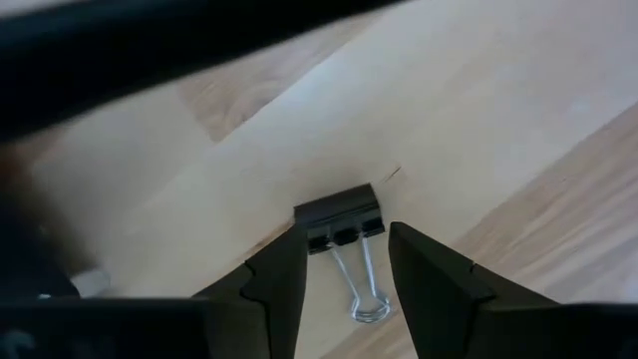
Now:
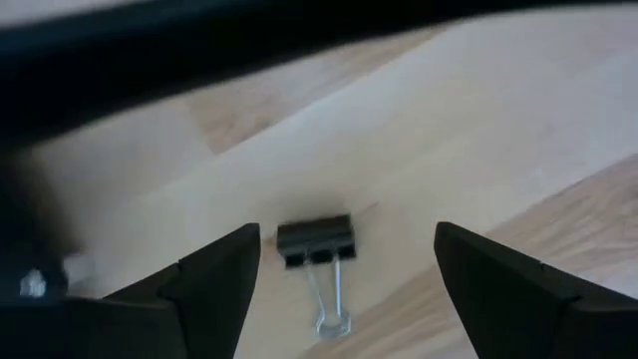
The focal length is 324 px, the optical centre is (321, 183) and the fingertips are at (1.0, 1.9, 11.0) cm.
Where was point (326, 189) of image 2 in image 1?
[341, 162]
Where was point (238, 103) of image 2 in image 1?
[231, 83]
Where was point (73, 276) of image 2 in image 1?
[83, 293]
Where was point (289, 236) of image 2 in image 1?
[308, 218]
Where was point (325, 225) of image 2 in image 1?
[344, 201]
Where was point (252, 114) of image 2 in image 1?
[249, 92]
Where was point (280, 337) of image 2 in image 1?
[314, 328]
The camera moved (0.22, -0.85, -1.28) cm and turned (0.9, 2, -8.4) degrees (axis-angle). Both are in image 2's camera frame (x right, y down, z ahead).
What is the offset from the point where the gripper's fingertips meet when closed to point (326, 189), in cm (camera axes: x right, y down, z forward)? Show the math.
Match in image 1: (341, 162)
Lens distortion: small
With the camera's turn undone = (341, 162) rotated by (-0.9, -2, 8.4) degrees = (332, 169)
Disparity in y = 169 - 189 = -20 px
Pixels from centre = 169 - 183 = -14 px
Depth = (focal length * move down - pixels from centre * move ahead) / disparity = (324 * (-0.85) - (-14) * (-1.28)) / (-20) = (-275.4 - 17.92) / (-20) = -293.32 / (-20) = 14.7 cm
Right of the camera = (x - centre x) * depth / focal length = (326 - 321) * 14.7 / 324 = 0.2 cm
Down from the camera = (y - centre y) * depth / focal length = (189 - 183) * 14.7 / 324 = 0.3 cm
From the fingertips = (right, down, depth) - fingertips = (0.2, 0.3, 14.7) - (1.0, 1.9, 11.0) = (-0.8, -1.6, 3.7) cm
Is that point where the fingertips would close? no
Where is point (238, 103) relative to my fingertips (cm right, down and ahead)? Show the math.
Match in image 1: (231, 83)
Lens distortion: small
With the camera's turn undone = (231, 83) rotated by (-0.9, -2, 8.4) degrees = (235, 75)
Disparity in y = 75 - 103 = -28 px
Pixels from centre = 75 - 183 = -108 px
Depth = (focal length * move down - pixels from centre * move ahead) / disparity = (324 * (-0.85) - (-108) * (-1.28)) / (-28) = (-275.4 - 138.24) / (-28) = -413.64 / (-28) = 14.8 cm
Right of the camera = (x - centre x) * depth / focal length = (238 - 321) * 14.8 / 324 = -3.8 cm
Down from the camera = (y - centre y) * depth / focal length = (103 - 183) * 14.8 / 324 = -3.7 cm
From the fingertips = (right, down, depth) - fingertips = (-3.8, -3.7, 14.8) - (1.0, 1.9, 11.0) = (-4.8, -5.6, 3.8) cm
Is that point where the fingertips would close? no
